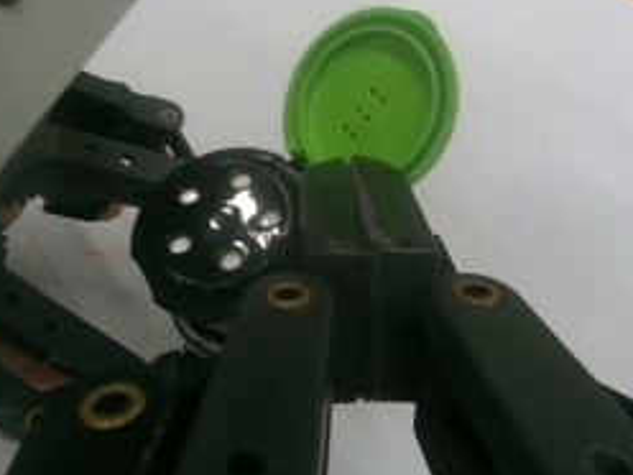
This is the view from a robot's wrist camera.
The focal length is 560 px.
the green lid at (373, 95) - width: 3.6 centimeters
